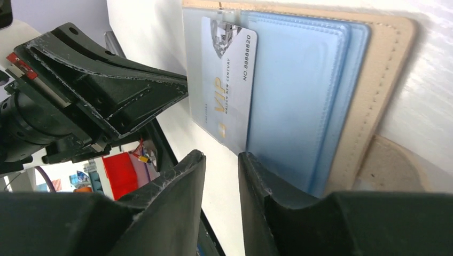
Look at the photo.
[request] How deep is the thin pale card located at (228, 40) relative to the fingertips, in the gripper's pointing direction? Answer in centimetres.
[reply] 4.7
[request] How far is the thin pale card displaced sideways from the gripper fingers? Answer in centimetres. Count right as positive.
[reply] 0.5
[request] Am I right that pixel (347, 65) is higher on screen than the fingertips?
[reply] yes
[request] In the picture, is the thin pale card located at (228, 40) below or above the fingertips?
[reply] above
